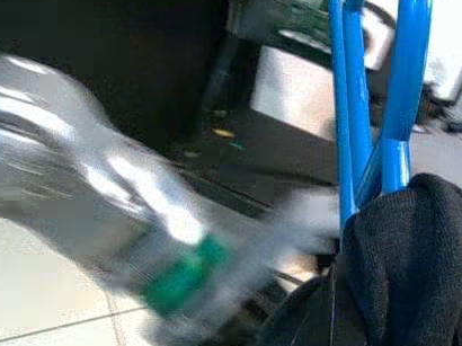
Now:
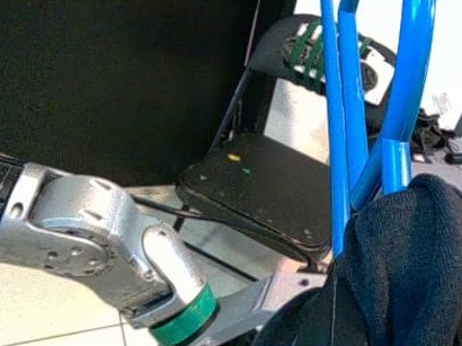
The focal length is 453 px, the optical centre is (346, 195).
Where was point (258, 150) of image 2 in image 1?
[249, 126]
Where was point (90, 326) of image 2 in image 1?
[80, 318]
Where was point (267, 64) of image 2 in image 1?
[252, 32]
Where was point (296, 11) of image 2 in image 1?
out of view
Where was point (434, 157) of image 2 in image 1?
[431, 126]
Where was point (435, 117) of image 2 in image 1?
[431, 85]
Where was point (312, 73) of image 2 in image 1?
[301, 38]
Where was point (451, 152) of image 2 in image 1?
[448, 121]
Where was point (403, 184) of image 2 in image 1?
on the gripper
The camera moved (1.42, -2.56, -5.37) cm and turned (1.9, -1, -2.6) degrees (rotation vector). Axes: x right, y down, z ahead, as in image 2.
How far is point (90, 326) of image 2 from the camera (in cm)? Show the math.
Match in image 1: (80, 318)
Lens distortion: small
With the camera's turn undone = (80, 318) rotated by (-1.9, 1, 2.6) degrees = (83, 321)
Shift in x = 83 − 90 = -7 px, too small to triangulate
Depth by eye ≈ 96.5 cm
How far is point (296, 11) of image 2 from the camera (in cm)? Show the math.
Match in image 1: out of view, so can't triangulate
Depth by eye ≈ 106.3 cm
